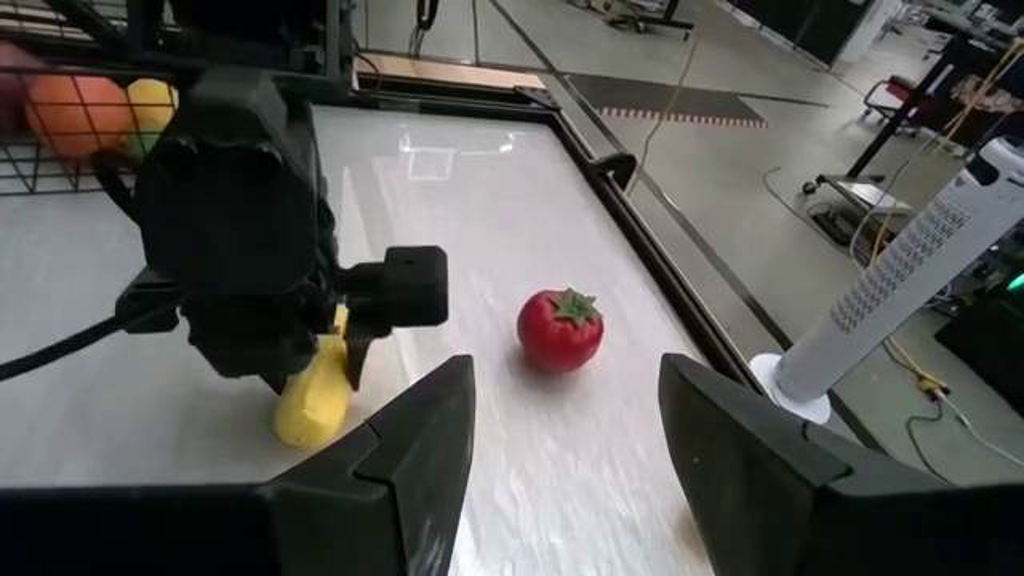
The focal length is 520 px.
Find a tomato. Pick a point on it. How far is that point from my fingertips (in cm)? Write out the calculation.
Where the fingertips would meet: pixel (571, 378), depth ≈ 10.9 cm
Tomato: pixel (560, 327), depth ≈ 41.2 cm
Ahead = object depth − fingertip depth = 41.2 − 10.9 = 30.3 cm
Right of the fingertips ≈ 2.1 cm
Down from the fingertips ≈ 1.1 cm
Straight-line distance = √(ahead² + right² + down²) = √(30.3² + 2.1² + 1.1²) = 30.4 cm
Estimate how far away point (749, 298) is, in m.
2.183
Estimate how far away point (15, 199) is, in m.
0.433
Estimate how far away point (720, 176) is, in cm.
296.7
